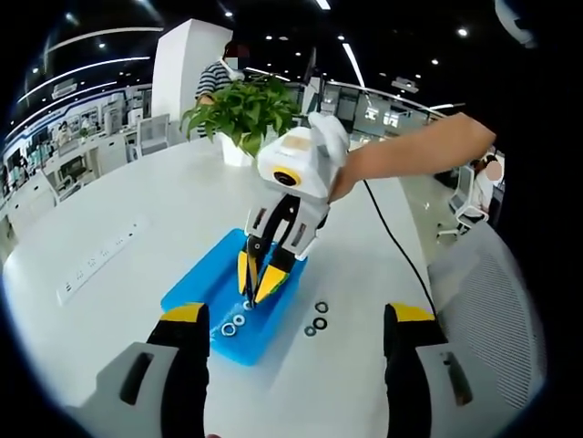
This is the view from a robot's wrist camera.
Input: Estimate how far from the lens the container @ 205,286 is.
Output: around 23.3 cm
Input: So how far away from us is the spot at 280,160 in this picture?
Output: around 15.8 cm
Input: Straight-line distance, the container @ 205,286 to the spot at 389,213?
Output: around 49.3 cm
